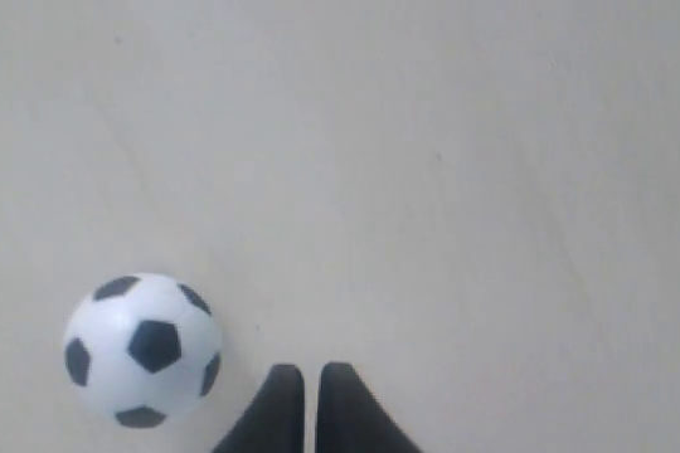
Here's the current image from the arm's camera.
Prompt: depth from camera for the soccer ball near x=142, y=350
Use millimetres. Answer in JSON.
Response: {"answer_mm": 127}

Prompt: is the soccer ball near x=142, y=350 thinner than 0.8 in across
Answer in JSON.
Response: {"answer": false}

